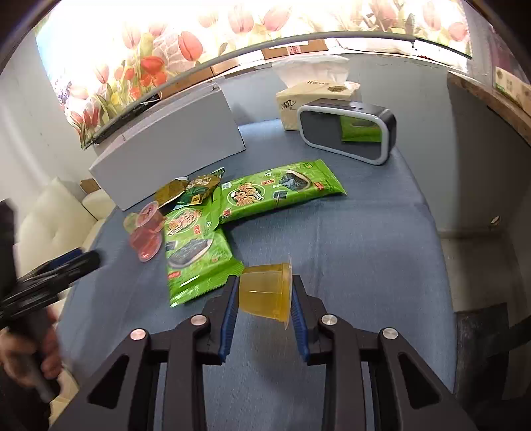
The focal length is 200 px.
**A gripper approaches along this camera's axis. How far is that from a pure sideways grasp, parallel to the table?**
44 deg

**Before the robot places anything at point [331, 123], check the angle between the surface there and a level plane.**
87 deg

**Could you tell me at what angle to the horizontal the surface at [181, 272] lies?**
5 deg

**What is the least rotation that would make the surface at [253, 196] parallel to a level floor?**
9 deg

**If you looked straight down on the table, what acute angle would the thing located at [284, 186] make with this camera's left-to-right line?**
11 deg

